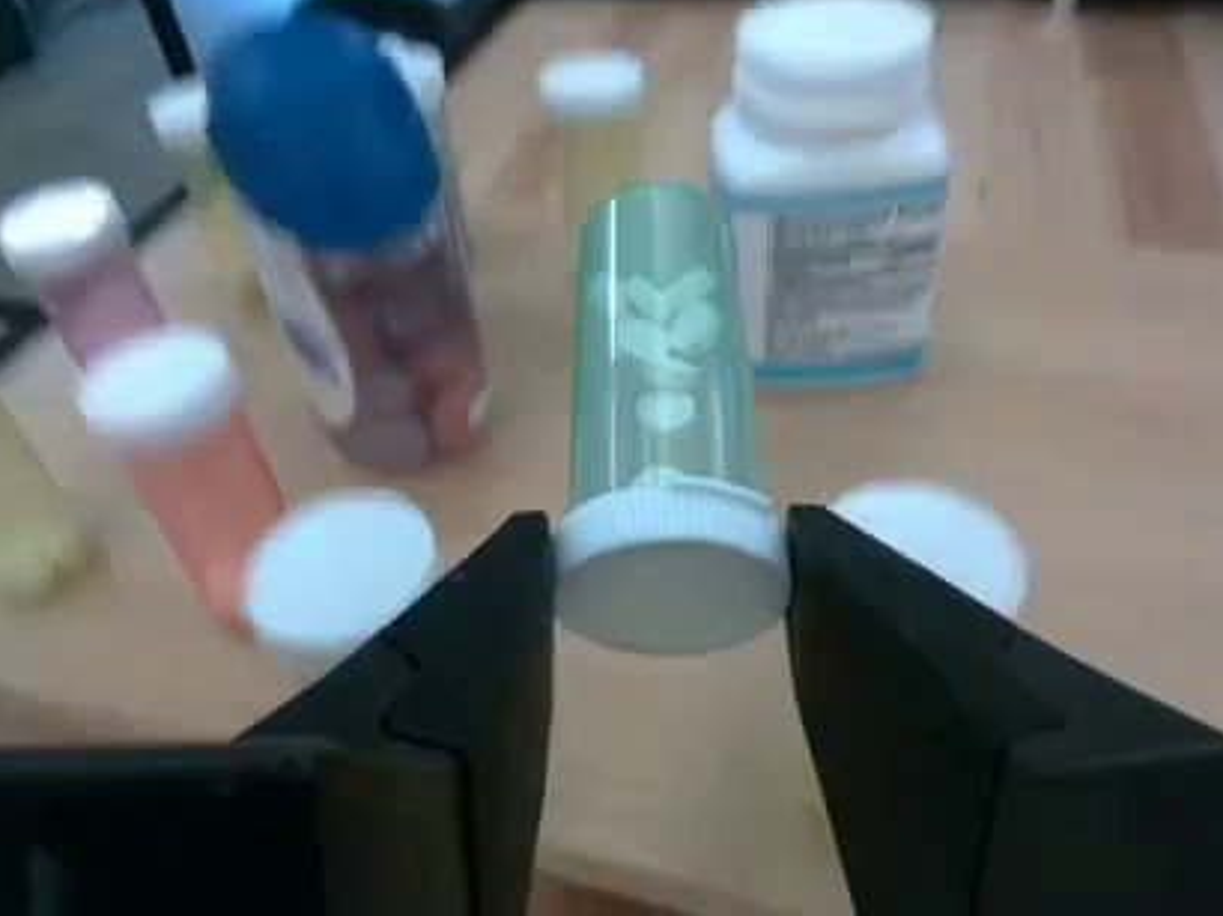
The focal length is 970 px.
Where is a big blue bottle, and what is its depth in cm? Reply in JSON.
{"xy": [320, 141], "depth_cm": 17.8}
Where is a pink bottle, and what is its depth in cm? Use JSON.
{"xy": [64, 240], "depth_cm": 20.9}
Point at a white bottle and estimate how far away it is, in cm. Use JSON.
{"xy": [824, 129], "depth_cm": 19.0}
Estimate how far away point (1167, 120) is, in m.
0.401
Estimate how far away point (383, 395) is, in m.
0.210
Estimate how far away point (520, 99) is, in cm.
49.0
